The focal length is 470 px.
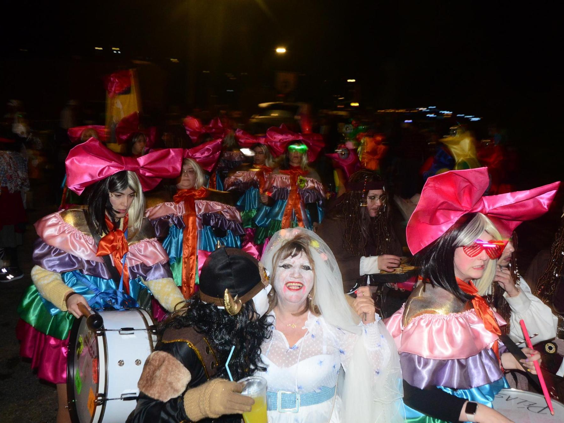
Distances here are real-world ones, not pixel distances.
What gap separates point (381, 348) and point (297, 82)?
76.1 ft

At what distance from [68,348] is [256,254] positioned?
2.64 metres

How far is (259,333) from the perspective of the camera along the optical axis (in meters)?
2.49

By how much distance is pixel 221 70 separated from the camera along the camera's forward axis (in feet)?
83.6

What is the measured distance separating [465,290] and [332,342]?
80 centimetres

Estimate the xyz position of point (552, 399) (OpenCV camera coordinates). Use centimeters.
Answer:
(145, 101, 248)

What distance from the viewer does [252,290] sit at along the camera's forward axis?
7.90ft

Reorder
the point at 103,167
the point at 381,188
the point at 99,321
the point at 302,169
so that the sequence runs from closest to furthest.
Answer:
the point at 99,321 < the point at 103,167 < the point at 381,188 < the point at 302,169

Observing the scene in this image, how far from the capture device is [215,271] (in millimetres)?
2356

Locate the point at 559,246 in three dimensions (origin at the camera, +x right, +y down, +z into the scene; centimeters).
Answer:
(224, 28, 374)

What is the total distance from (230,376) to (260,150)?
622cm

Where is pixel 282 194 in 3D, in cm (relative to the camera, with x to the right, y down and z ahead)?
(1, -25, 706)

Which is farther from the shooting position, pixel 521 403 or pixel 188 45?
pixel 188 45

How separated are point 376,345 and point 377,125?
14.6 metres

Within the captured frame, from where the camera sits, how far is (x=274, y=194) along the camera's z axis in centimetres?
707

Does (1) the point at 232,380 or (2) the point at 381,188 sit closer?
(1) the point at 232,380

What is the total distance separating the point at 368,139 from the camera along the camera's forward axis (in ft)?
28.9

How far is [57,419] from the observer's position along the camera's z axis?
344cm

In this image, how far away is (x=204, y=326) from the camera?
7.54 ft

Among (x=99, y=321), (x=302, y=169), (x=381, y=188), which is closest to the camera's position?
(x=99, y=321)

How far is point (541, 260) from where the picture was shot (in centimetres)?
385

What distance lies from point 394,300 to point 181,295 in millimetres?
2173

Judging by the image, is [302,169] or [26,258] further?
[26,258]
